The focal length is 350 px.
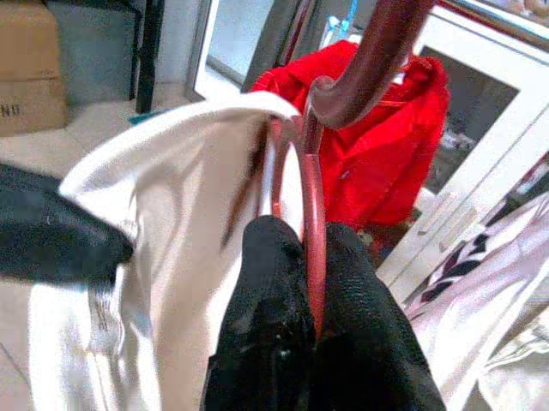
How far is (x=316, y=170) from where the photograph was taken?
0.269 feet

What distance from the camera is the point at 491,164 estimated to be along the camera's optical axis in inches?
33.35

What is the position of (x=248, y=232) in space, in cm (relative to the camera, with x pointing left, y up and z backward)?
(0.6, -0.7, -8.3)

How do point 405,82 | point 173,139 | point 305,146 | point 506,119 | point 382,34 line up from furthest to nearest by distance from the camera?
1. point 506,119
2. point 405,82
3. point 173,139
4. point 305,146
5. point 382,34

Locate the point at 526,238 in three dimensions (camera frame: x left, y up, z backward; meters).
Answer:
(-0.309, -0.045, -0.424)

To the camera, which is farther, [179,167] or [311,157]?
[179,167]

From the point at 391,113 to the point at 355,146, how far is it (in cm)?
7.0

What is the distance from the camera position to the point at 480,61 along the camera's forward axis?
0.776 meters

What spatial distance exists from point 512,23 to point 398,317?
0.410 meters

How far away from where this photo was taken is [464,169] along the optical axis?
88.6cm

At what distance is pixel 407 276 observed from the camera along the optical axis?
109.2cm

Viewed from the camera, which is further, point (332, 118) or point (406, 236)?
point (406, 236)

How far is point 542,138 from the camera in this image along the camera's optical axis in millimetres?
769

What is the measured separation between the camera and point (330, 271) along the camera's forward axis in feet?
0.234

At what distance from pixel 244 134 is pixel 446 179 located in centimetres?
92.0

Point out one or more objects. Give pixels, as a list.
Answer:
- red hanger (315, 183)

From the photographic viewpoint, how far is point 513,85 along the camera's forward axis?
761mm

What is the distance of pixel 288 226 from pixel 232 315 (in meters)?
0.030
